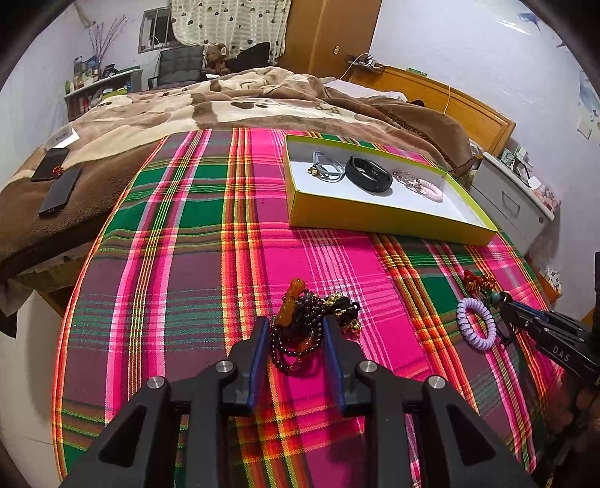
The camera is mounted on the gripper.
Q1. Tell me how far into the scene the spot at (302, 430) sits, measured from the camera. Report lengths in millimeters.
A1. Roughly 96 mm.

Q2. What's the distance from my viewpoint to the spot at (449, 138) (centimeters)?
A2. Roughly 69.5 cm.

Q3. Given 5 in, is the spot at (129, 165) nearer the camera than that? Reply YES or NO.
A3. NO.

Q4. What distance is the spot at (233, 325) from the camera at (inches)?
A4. Roughly 5.0 in.

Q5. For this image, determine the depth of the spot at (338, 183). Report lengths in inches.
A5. Roughly 10.2 in.

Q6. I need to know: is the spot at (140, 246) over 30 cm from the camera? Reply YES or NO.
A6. NO.

